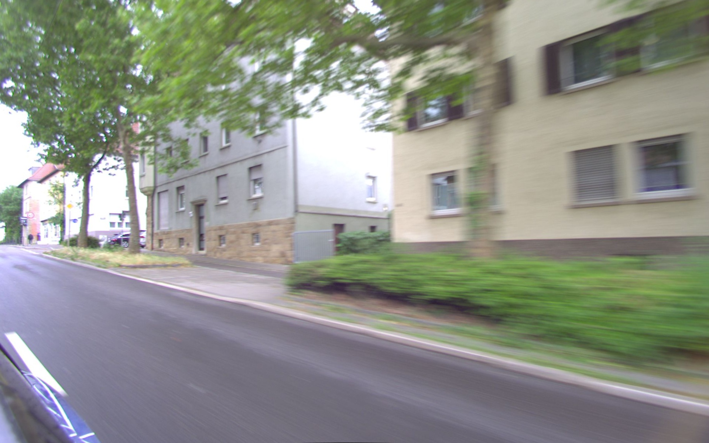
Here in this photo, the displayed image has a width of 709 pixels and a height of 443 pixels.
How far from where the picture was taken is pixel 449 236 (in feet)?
38.6

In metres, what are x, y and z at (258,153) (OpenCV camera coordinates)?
(-4.61, -3.33, 18.77)

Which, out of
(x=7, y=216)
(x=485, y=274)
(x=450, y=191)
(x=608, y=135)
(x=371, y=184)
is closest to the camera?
(x=485, y=274)

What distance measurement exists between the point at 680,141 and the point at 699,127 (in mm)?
547

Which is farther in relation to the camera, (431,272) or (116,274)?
(116,274)

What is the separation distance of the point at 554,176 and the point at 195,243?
20250 millimetres

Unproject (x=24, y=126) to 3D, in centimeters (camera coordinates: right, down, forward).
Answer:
(-1711, -478, 1940)

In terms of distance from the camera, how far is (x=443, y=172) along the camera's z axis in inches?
476

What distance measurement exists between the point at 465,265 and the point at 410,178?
7603mm

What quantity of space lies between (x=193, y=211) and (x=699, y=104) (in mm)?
23249

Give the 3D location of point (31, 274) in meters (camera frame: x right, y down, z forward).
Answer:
(-11.07, 1.83, 12.84)

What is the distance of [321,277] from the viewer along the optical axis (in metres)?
13.4

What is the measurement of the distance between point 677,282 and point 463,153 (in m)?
8.09

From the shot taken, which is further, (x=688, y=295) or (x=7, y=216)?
(x=7, y=216)

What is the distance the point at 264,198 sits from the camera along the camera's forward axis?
1828cm

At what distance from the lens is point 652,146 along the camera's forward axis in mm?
8845

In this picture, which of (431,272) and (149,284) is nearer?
(431,272)

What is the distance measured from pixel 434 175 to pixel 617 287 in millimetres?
8502

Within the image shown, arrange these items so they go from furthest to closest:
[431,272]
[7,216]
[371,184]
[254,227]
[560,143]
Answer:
1. [7,216]
2. [371,184]
3. [254,227]
4. [560,143]
5. [431,272]

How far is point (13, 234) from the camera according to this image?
7671 cm

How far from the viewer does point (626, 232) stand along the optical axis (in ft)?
28.8

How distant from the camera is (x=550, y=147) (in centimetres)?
973

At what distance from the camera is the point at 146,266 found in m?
13.9
